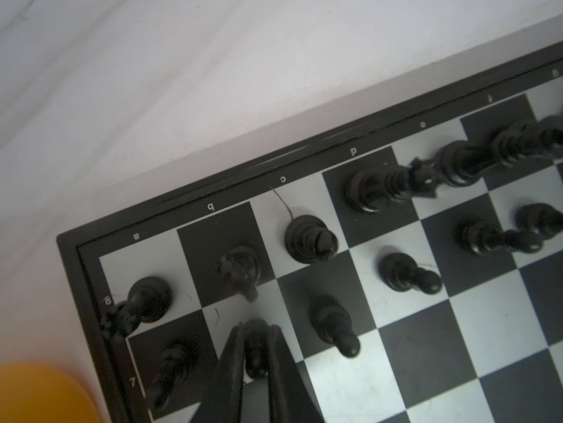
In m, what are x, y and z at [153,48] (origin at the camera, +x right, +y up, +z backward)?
(-0.072, 0.086, -0.124)

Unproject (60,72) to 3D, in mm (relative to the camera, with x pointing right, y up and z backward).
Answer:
(-123, 72, -117)

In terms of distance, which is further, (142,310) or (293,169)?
(293,169)

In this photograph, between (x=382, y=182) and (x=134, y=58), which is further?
(x=134, y=58)

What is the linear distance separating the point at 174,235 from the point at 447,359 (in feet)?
0.443

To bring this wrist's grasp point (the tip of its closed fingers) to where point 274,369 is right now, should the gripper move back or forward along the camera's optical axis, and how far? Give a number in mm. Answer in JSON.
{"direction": "back", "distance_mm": 23}

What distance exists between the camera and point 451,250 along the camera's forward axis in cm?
11.9

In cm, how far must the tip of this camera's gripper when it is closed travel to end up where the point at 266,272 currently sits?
2.7

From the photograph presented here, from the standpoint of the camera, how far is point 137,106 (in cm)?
12.2

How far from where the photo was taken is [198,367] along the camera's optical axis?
0.340ft

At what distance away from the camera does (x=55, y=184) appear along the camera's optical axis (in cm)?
11.5

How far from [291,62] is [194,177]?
3.20 inches

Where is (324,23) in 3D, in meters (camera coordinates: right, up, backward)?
(0.024, 0.101, -0.137)

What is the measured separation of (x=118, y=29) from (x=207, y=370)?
0.568 feet

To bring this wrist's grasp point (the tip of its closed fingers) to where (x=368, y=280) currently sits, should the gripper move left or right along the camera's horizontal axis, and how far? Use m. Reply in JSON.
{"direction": "right", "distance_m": 0.050}

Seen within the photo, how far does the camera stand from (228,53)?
12.9 cm

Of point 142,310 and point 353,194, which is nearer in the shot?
point 142,310

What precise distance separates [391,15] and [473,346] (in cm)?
16.6

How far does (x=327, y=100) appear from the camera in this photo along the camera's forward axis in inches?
5.33

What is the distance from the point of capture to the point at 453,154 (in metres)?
0.112

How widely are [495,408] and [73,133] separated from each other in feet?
0.795

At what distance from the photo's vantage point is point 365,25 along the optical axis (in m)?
0.140

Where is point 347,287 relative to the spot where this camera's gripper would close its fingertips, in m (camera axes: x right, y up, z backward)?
(0.040, 0.016, -0.018)

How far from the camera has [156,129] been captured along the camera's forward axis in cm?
12.3
